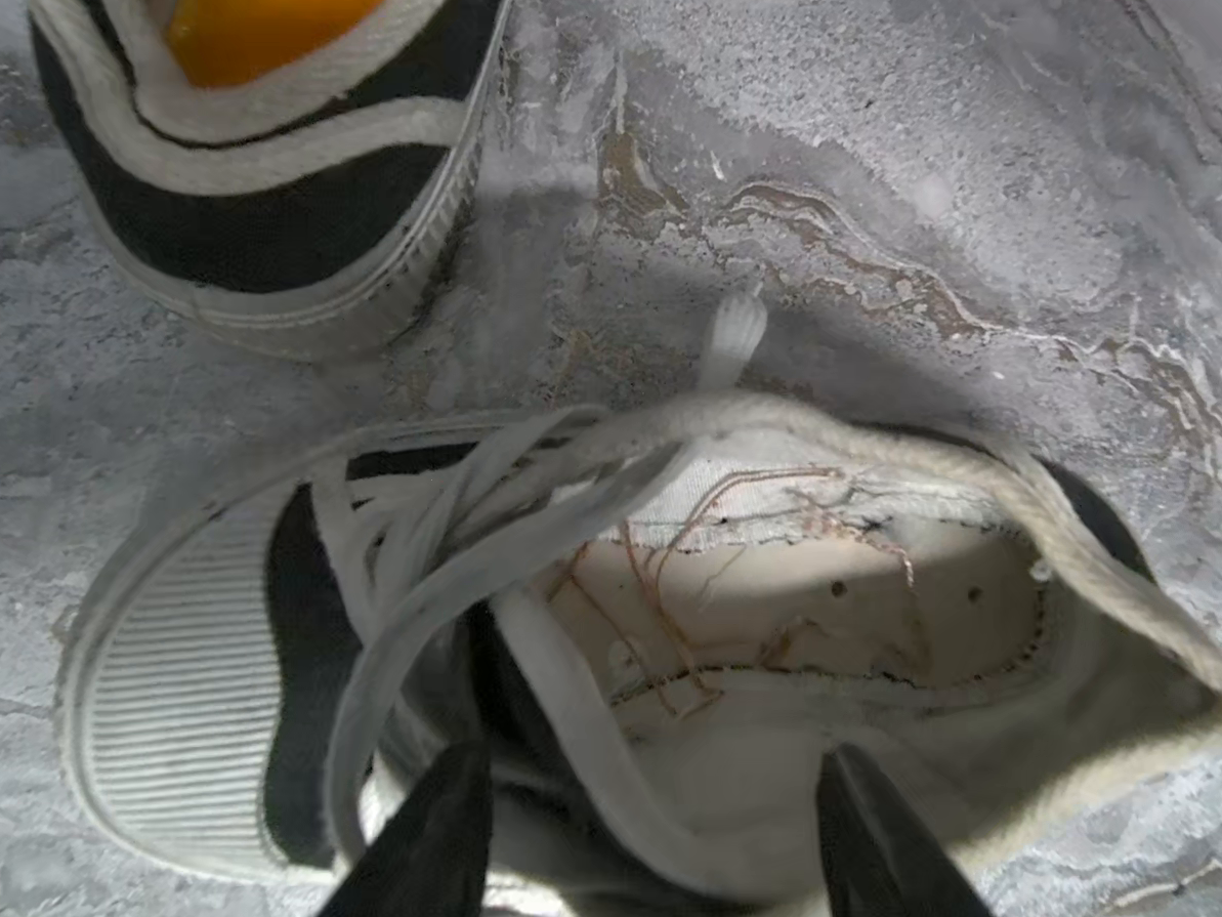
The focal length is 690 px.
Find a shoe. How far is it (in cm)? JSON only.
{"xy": [689, 591], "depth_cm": 18.4}
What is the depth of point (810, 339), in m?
0.20
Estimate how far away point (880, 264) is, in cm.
20.2
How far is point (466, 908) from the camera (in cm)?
8.7
